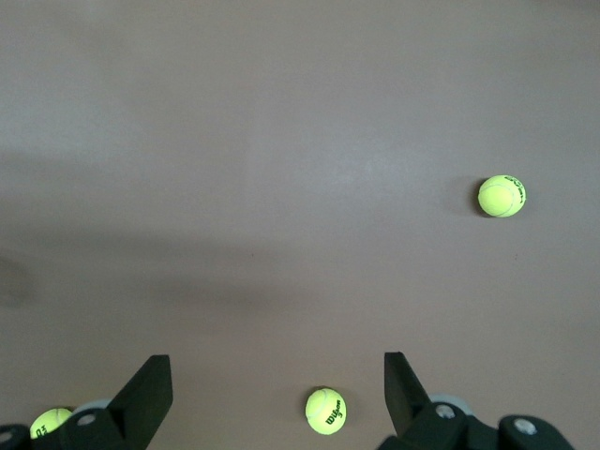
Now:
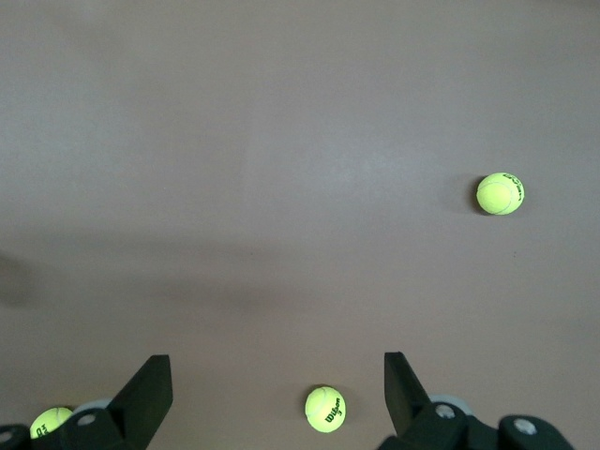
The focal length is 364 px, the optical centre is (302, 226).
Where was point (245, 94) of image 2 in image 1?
[246, 95]
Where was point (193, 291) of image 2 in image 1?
[194, 292]
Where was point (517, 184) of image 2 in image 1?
[519, 186]
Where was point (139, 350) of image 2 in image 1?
[139, 351]
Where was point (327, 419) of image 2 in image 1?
[328, 421]
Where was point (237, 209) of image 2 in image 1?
[238, 210]
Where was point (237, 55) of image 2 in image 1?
[239, 57]
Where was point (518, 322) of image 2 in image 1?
[519, 324]
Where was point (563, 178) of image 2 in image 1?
[565, 181]
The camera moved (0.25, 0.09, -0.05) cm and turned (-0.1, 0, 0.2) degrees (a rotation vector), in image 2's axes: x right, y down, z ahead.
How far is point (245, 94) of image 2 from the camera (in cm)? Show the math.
Match in image 1: (246, 95)
Lens distortion: small
Corrected for the turn = (246, 95) rotated by (0.1, 0, -0.2) degrees = (246, 94)
Parallax in x = 246 - 245 = 1 px, too small to triangulate
Estimated depth ≈ 59.2 cm
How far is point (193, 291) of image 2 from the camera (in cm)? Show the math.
Match in image 1: (194, 292)
Lens distortion: small
Corrected for the turn = (194, 292) rotated by (0.1, 0, -0.2) degrees = (194, 292)
Parallax in x = 194 - 193 = 1 px, too small to triangulate
Estimated depth ≈ 62.0 cm
